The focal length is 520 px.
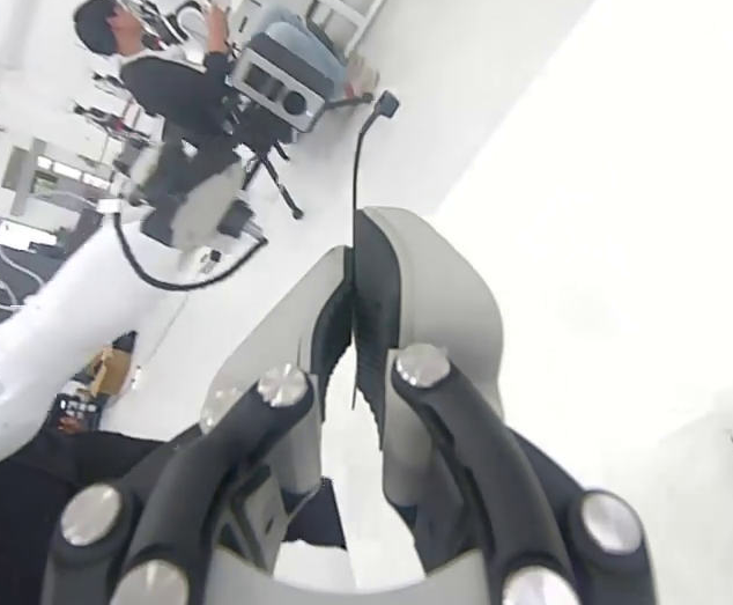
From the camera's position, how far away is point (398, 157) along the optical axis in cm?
192.0

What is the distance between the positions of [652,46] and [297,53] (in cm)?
182.2

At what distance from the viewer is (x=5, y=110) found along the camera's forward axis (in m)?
5.644

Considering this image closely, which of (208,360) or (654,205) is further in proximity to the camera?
(208,360)

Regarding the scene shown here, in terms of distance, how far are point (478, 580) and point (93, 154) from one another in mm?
7005

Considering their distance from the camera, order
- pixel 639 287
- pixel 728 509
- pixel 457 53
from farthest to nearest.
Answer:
pixel 457 53, pixel 639 287, pixel 728 509

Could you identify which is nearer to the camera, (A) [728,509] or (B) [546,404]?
(A) [728,509]

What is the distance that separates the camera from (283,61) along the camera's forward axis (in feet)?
6.411

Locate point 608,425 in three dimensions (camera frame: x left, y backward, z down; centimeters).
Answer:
(-14.9, -33.5, 7.3)

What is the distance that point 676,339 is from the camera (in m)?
0.314

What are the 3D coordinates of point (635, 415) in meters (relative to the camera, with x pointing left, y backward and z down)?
(-0.160, -0.323, 0.065)

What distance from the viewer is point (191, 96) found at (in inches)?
77.07

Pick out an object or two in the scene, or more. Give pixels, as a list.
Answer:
- zip tie (357, 168)

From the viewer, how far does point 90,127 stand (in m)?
5.945

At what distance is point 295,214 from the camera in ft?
8.180

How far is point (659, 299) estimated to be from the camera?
32.7cm

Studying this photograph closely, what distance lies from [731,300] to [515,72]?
1.432 metres

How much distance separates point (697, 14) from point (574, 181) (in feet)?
0.461
